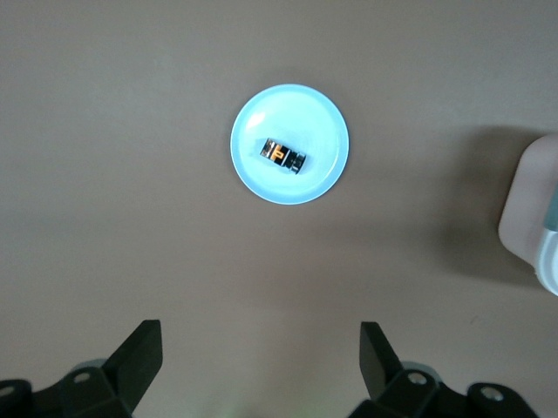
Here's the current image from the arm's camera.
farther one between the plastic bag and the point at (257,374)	Plastic bag not found
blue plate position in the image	(289,144)
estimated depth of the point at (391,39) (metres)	0.510
